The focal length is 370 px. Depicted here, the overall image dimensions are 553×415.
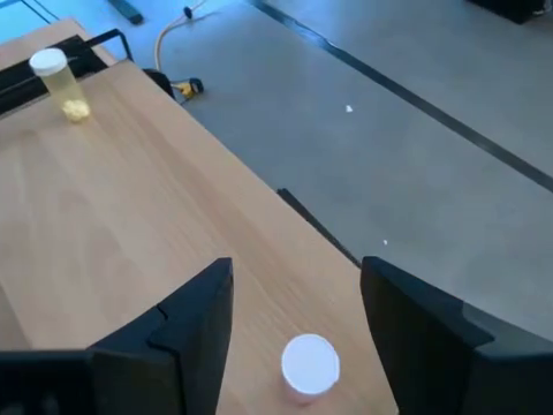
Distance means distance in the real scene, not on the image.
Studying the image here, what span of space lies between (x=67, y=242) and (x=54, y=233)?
1.5cm

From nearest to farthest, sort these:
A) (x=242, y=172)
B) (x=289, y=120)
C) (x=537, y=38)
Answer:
(x=242, y=172), (x=289, y=120), (x=537, y=38)

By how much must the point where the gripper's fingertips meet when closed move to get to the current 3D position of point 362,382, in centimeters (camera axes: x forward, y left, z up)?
(11.7, -4.4, -8.7)

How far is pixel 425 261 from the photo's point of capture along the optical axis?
136.1 cm

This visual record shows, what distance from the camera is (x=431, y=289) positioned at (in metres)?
0.082

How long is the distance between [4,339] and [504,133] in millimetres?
1919

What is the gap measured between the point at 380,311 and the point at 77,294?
22.9cm

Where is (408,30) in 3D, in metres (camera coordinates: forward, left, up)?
(2.105, -0.743, 0.998)

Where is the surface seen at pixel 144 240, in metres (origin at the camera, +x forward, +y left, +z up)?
(0.272, 0.097, -0.024)

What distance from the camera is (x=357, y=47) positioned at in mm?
2015

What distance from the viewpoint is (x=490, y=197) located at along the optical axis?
1.509 metres

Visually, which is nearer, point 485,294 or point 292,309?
point 292,309

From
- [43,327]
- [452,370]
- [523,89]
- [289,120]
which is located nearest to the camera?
[452,370]

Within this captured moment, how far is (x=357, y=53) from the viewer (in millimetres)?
1990

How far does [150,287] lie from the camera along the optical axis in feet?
0.828

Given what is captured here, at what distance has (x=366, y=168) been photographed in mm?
1581

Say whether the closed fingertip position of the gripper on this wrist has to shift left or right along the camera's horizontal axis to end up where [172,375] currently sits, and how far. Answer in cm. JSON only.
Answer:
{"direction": "left", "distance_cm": 2.4}

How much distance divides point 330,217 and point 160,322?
4.607 ft

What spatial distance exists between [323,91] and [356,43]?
44.4 cm

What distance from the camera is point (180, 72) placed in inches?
74.79

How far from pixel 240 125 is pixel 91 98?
1.377 m

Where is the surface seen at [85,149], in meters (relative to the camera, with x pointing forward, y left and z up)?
(0.321, 0.167, 0.051)

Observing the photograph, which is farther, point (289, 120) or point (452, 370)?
point (289, 120)

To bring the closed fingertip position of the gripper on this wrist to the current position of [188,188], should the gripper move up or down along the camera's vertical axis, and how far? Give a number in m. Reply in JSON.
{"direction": "up", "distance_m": 0.034}

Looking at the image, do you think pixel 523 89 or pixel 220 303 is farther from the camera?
pixel 523 89

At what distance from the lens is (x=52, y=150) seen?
0.321 metres

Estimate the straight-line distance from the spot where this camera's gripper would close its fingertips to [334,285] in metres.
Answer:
0.154
